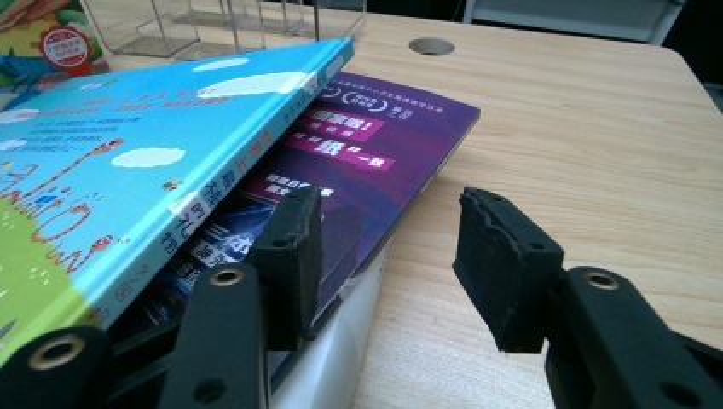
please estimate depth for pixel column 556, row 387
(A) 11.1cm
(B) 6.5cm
B
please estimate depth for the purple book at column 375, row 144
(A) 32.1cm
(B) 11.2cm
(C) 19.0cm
C
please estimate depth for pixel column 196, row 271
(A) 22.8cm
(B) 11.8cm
B
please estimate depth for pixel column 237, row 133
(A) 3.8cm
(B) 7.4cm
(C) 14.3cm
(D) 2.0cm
C
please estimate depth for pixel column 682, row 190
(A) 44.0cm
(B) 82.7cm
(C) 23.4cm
C
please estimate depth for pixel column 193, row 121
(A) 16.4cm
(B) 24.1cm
A
